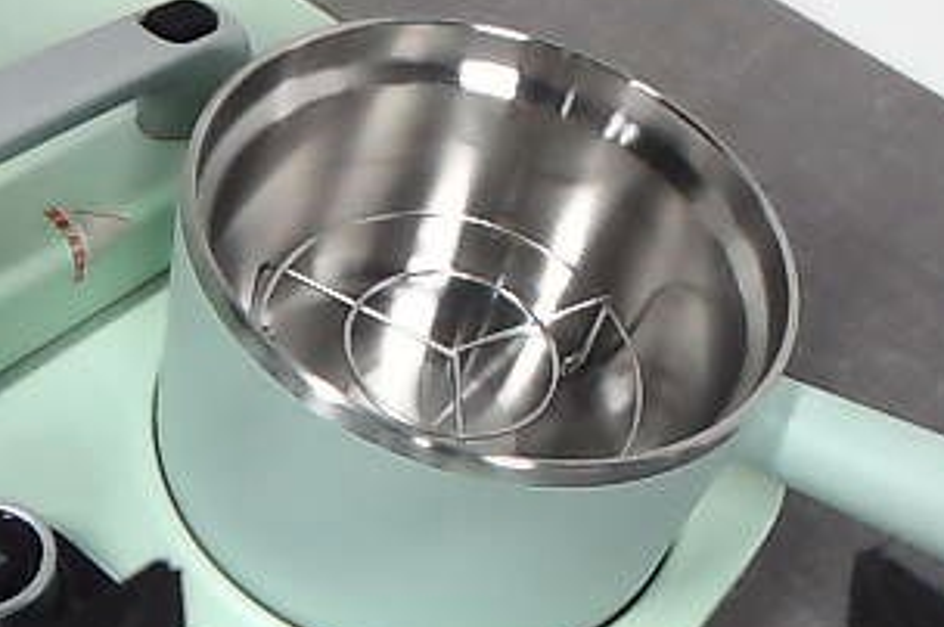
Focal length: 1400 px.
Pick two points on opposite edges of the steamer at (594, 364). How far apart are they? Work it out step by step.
Real size ≈ 15.4 cm
Opposite edges: (548, 46), (629, 602)
Size in the image = √((629 - 548)² + (602 - 46)²) = 562 px
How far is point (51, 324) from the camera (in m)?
0.379
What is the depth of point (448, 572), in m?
0.321
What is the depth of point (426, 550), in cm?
31.5
